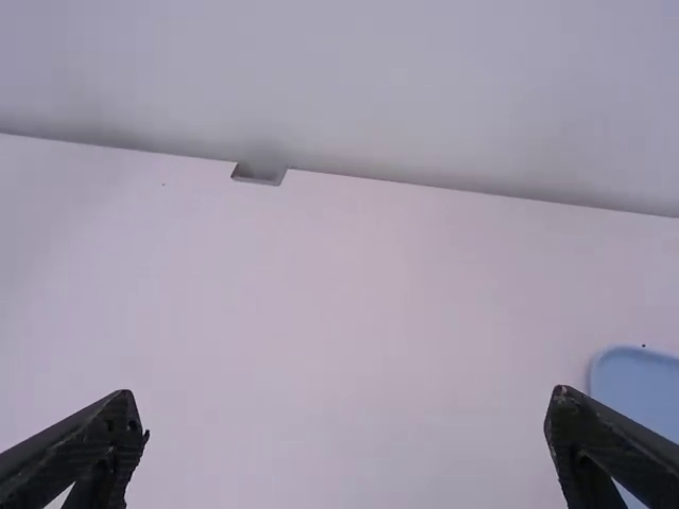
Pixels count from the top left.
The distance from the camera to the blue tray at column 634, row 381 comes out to 13.5 inches.
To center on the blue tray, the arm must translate right.
